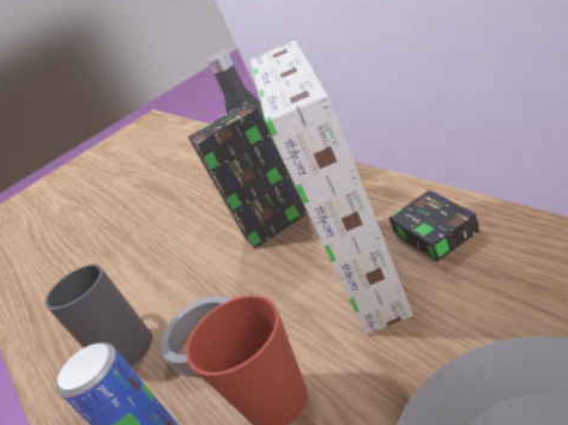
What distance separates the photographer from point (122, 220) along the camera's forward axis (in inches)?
39.17

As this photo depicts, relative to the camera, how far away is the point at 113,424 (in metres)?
0.475

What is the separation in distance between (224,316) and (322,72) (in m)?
0.930

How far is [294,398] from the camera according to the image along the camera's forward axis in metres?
0.497

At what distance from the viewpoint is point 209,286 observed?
72.9cm

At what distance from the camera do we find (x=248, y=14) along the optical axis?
4.676 ft

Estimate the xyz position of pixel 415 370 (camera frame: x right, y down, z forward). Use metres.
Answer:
(0.119, 0.144, 0.495)

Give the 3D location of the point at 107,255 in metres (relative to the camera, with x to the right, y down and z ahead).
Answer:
(-0.286, 0.069, 0.912)

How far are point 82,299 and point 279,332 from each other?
0.839ft

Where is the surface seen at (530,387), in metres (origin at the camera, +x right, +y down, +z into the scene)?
(0.197, 0.140, 0.431)

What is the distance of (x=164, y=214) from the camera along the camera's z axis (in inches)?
37.35

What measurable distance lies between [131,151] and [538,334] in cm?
101.9

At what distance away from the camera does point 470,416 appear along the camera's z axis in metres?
0.434

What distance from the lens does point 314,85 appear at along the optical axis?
44.5 centimetres

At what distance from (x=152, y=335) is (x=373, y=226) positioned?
34.8 cm

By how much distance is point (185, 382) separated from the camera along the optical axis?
1.986 feet
